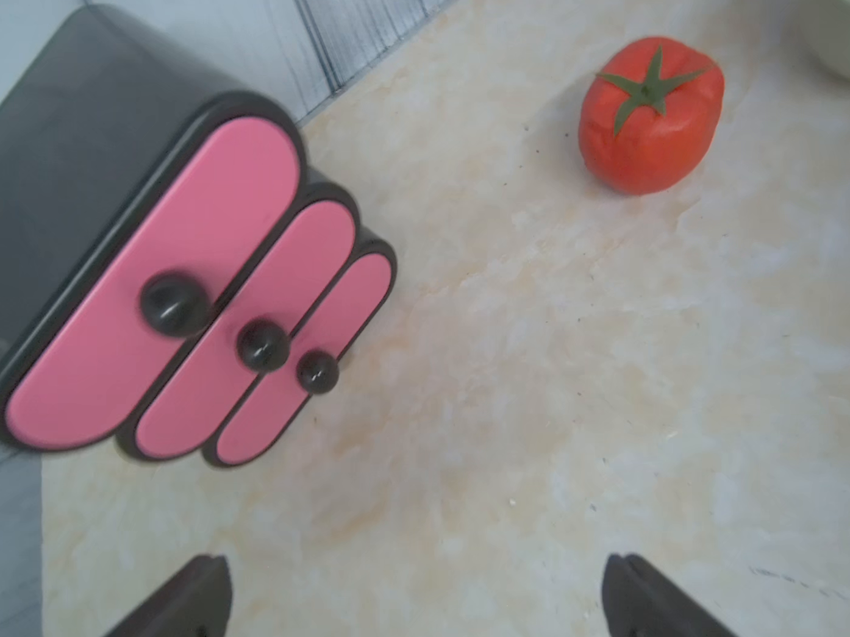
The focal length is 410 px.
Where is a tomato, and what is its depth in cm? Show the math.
Pixel: (652, 106)
Edge pixels: (590, 87), (709, 146)
Span in pixels = sqrt((709 - 590)**2 + (146 - 87)**2) = 133 px
True span ~ 7.0 cm
Depth = focal length * true span / span in pixels = 410 * 7.0 / 133 = 21.6 cm
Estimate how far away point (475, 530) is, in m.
0.247
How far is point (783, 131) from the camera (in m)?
0.246
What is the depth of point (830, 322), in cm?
21.2
